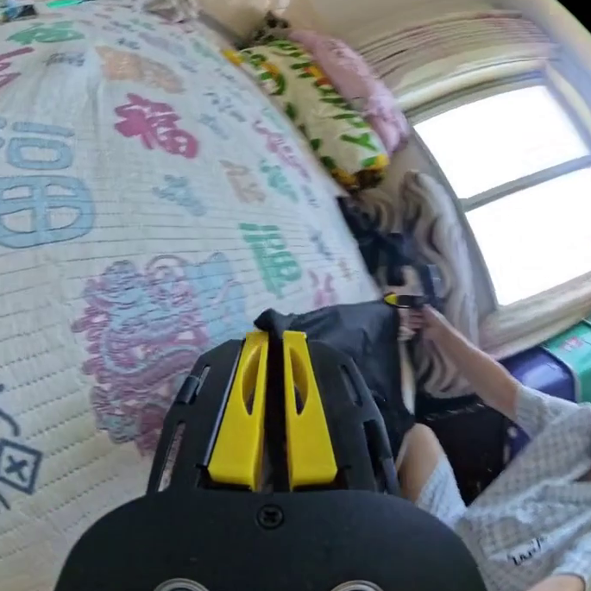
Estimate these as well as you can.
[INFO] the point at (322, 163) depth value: 1077mm
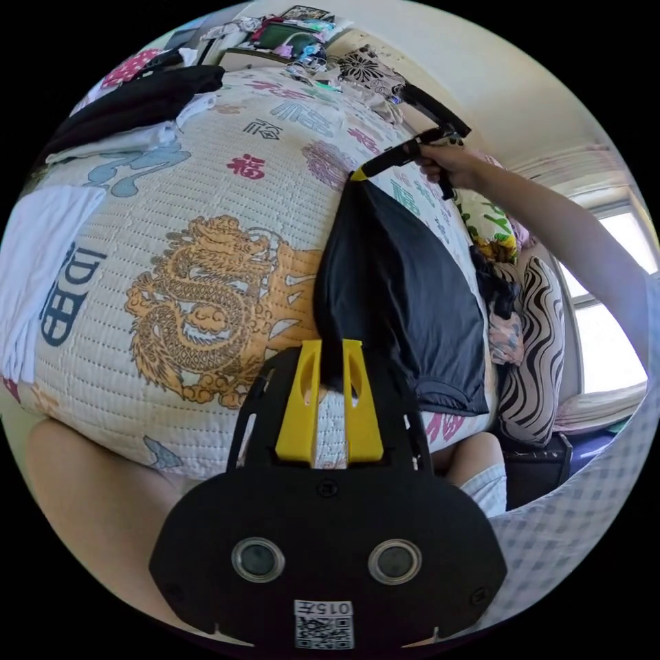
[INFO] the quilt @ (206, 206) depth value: 154mm
